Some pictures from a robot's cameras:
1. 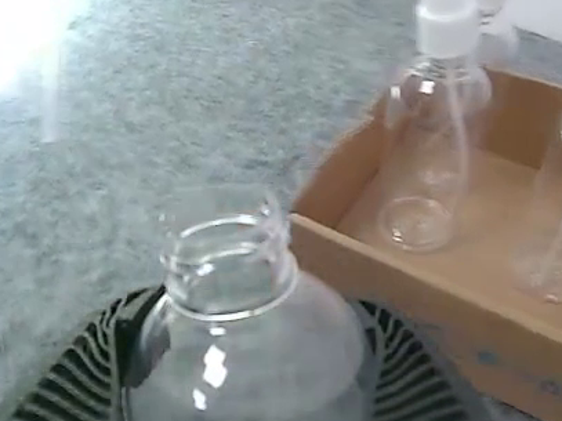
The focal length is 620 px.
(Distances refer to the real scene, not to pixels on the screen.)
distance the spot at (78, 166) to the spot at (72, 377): 30.8 cm
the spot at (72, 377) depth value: 9.9 cm
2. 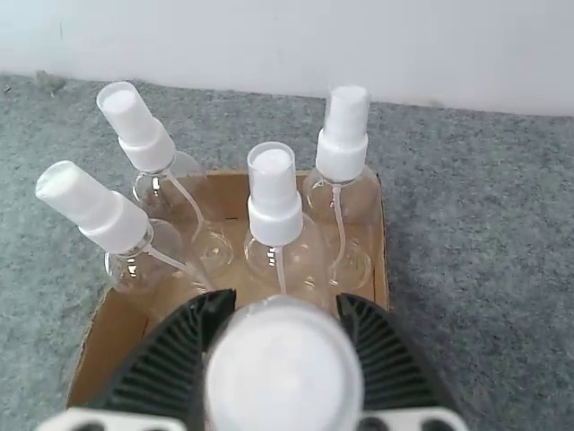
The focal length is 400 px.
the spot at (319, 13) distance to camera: 34.2 cm
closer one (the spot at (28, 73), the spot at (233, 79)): the spot at (233, 79)
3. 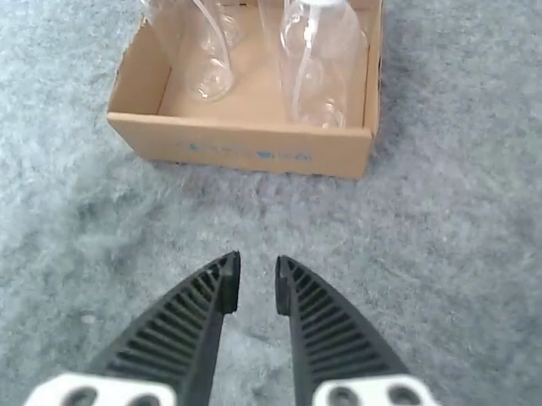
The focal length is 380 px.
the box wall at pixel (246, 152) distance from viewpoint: 23.9 cm
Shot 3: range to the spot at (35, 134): 30.4 cm
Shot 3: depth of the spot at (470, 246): 23.1 cm
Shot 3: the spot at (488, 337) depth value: 20.7 cm
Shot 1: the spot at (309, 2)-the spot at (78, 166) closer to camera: the spot at (78, 166)
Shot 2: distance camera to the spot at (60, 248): 32.2 cm
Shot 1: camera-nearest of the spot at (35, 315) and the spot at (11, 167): the spot at (35, 315)
